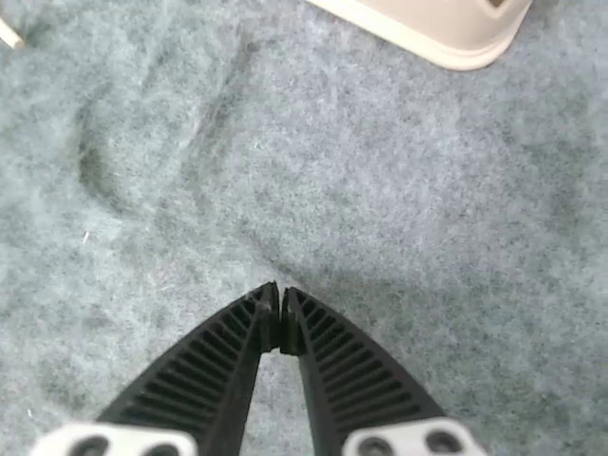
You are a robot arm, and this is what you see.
In this image, the depth of the basket @ (446, 32) is roughly 0.14 metres.
The estimated depth of the spot at (285, 225) from the camera is 0.15 metres.
From the lens, the spot at (48, 184) is about 0.15 metres away.
The vector from the spot at (48, 184) to the basket @ (446, 32) has a length of 0.14 metres.
The vector from the spot at (213, 109) to the spot at (285, 225) has a length of 0.05 metres.
